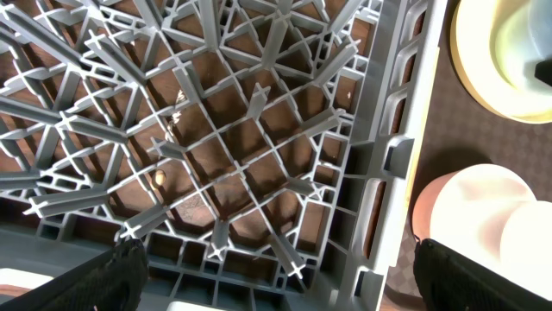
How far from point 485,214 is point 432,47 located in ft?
0.454

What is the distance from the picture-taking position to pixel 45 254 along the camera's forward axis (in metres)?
0.204

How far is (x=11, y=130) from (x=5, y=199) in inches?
2.31

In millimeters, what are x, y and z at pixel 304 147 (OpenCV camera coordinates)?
(26, -9, 277)

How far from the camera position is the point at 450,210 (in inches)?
9.46

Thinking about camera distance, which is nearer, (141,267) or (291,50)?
(141,267)

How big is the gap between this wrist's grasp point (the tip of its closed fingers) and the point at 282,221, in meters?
0.179

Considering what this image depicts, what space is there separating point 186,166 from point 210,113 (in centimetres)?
5.4

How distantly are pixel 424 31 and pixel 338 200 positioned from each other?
159 millimetres

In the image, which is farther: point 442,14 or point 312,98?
point 312,98

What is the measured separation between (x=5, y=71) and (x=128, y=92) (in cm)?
10.1

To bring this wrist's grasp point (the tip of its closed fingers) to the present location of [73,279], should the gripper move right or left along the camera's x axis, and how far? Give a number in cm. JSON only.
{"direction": "left", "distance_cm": 4.6}

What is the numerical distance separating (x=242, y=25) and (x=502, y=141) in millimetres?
312

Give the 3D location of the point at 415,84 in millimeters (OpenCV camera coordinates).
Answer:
(96, -51, 196)

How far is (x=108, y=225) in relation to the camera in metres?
0.246

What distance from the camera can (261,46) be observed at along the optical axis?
0.269m

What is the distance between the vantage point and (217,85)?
255 millimetres

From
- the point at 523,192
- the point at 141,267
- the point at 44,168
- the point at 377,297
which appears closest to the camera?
the point at 141,267

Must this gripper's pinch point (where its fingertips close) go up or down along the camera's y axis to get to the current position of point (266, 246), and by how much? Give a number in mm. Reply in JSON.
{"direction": "down", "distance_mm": 50}

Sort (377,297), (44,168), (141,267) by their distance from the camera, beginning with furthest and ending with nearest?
(44,168)
(377,297)
(141,267)

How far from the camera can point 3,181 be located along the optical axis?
200 millimetres

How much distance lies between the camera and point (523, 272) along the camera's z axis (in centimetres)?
20.4

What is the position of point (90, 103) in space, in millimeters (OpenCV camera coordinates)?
(-164, -46, 243)

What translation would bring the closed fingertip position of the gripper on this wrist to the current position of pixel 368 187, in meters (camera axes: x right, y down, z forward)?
(0.073, -0.009, 0.128)

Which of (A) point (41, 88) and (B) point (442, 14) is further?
(A) point (41, 88)

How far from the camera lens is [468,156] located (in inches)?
12.11

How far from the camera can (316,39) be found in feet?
0.888
